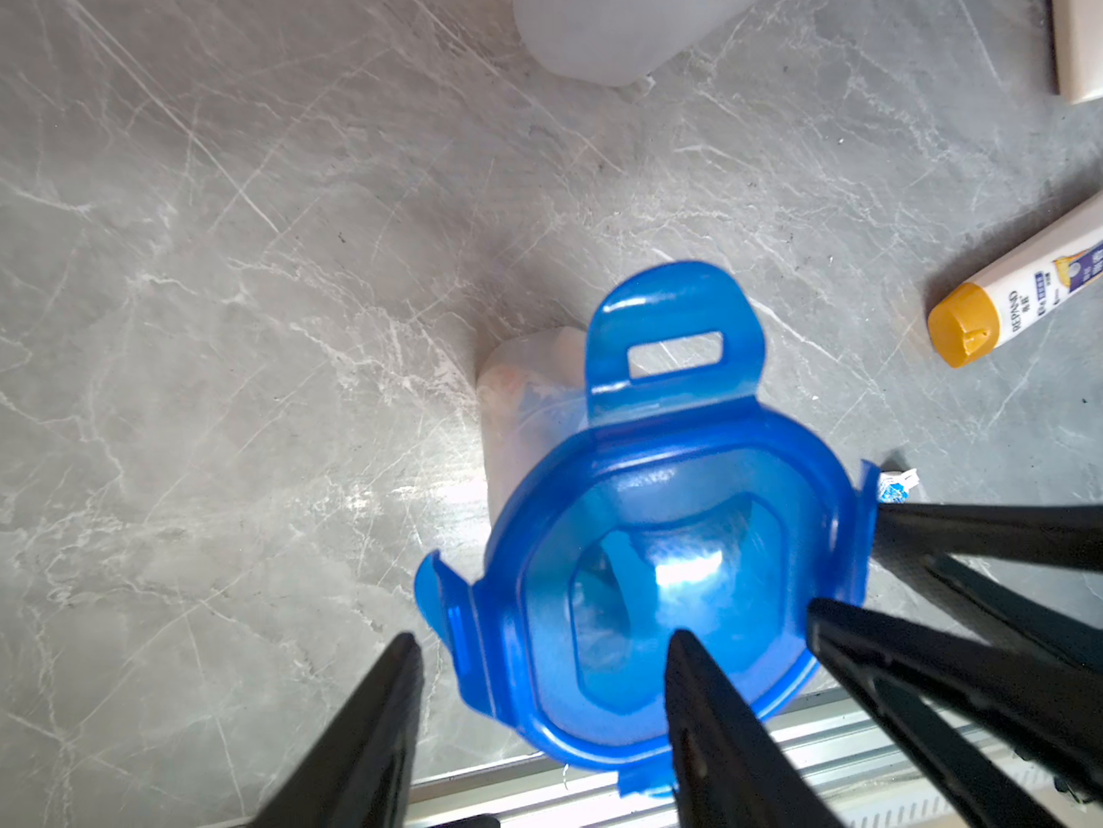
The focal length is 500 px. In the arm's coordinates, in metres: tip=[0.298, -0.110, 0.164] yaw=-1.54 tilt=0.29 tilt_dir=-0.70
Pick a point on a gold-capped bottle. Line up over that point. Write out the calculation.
Gold-capped bottle: at (1050, 273)
Where the gripper would land: (544, 645)
Offset right in the picture ~ 0.284 m
Offset up in the picture ~ 0.056 m
Picture right, in the arm's axes = (cos(yaw), sin(yaw)) = (cos(-1.54), sin(-1.54)) = (0.031, -1.000)
Picture up, in the arm's axes = (-sin(yaw), cos(yaw)) = (1.000, 0.031)
Move = offset right * picture right + offset up * picture up = 0.284 * (0.031, -1.000) + 0.056 * (1.000, 0.031) = (0.065, -0.282) m
Target = tip + move = (0.298, -0.110) + (0.065, -0.282) = (0.363, -0.392) m
Length of the move = sqrt(0.065**2 + (-0.282)**2) = 0.289 m
Lined up before the move (within 0.02 m)? 0.289 >= 0.02, so no
